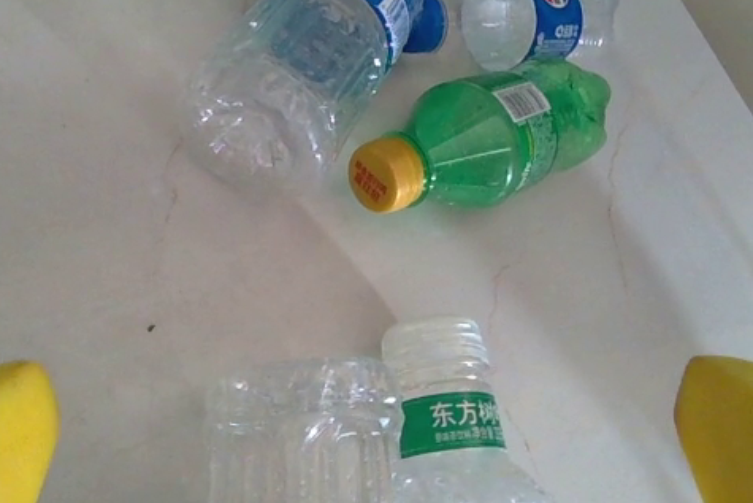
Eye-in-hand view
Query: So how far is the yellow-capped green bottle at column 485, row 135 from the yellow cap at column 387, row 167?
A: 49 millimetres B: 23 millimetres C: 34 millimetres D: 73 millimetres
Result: A
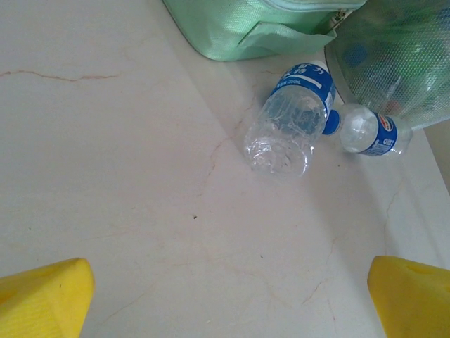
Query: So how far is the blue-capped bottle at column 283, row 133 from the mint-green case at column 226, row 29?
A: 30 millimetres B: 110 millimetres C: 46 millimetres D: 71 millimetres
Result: B
